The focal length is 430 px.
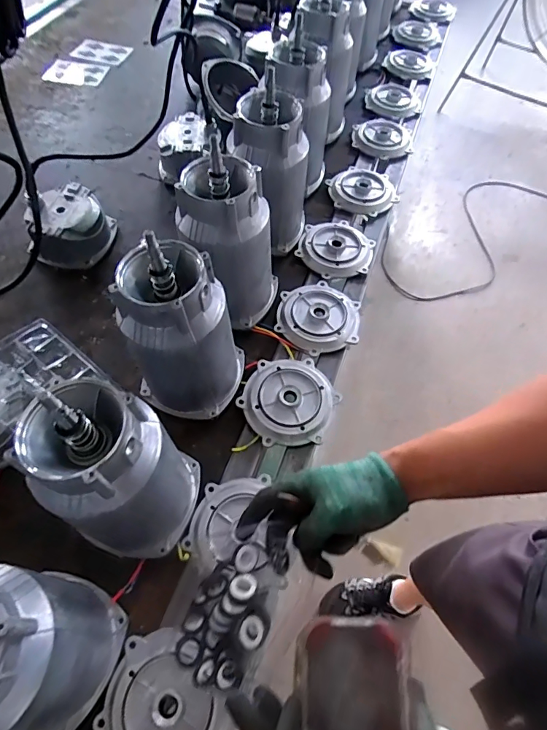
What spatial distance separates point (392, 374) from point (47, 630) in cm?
140.6

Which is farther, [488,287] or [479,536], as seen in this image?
[488,287]

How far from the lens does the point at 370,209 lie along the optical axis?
80.5cm

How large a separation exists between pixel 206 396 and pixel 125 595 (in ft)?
0.80

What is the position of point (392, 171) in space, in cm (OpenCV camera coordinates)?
(24.1, -39.1, 86.9)

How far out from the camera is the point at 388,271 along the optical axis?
1.84m

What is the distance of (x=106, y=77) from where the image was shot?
105.9 centimetres

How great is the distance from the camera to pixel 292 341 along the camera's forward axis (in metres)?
0.65

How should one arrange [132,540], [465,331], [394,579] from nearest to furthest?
[132,540]
[394,579]
[465,331]

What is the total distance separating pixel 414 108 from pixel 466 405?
3.260ft

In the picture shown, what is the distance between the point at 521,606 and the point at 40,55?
1.49 metres

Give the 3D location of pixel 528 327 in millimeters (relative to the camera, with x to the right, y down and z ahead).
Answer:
(1027, -151, 1734)

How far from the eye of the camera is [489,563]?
539 mm

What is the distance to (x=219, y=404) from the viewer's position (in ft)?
1.90

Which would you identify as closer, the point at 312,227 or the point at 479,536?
the point at 479,536

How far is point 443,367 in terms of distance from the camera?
1617 millimetres

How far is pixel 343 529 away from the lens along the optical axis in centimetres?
41.2

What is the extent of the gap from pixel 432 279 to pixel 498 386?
518 millimetres

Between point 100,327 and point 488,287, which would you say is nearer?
point 100,327

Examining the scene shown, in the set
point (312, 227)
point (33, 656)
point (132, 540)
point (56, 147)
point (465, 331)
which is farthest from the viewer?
point (465, 331)

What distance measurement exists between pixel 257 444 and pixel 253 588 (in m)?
0.20

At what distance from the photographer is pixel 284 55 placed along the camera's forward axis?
27.11 inches

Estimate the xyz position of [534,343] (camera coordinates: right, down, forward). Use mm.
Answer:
(1035, -85, 1703)
